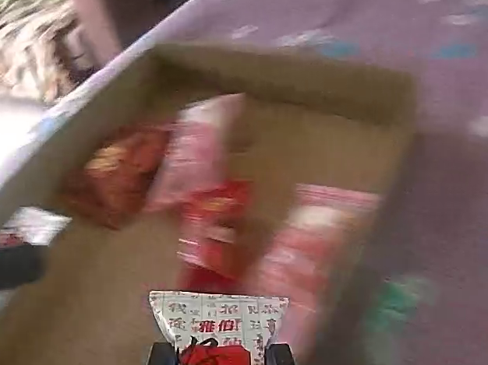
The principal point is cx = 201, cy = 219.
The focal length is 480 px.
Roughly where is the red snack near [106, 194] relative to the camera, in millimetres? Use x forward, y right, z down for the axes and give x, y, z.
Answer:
(279, -65, -23)
